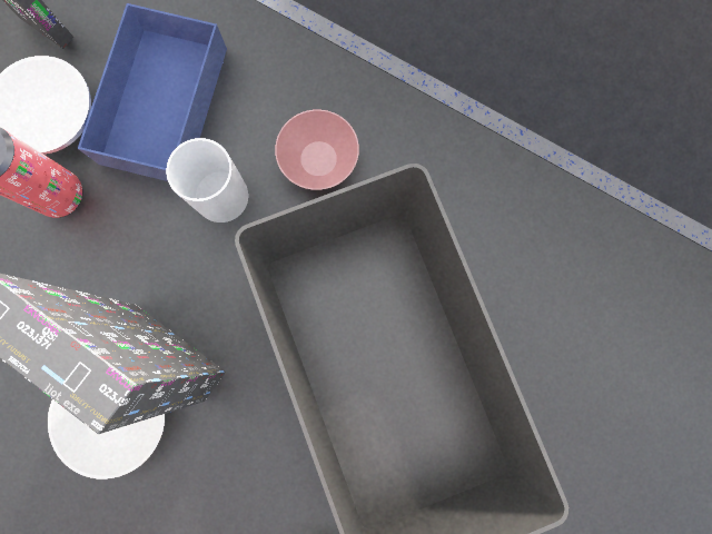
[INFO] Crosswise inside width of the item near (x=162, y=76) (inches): 3.7 inches
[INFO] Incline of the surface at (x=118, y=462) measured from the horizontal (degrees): 47 degrees
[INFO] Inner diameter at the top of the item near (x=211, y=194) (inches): 2.2 inches
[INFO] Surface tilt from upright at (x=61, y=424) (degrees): 38 degrees
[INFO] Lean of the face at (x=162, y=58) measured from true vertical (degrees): 90 degrees
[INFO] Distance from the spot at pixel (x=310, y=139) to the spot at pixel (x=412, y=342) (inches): 9.6 inches
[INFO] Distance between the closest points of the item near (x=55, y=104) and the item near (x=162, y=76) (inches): 0.4 inches
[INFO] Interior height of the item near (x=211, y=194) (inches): 3.5 inches
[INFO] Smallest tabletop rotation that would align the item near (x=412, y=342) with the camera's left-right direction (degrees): 69 degrees
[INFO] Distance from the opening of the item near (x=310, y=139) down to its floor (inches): 1.1 inches
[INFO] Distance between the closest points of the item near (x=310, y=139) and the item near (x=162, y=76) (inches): 3.5 inches
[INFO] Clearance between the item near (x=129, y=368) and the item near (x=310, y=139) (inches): 7.7 inches
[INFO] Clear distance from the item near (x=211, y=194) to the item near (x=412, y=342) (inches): 2.3 inches
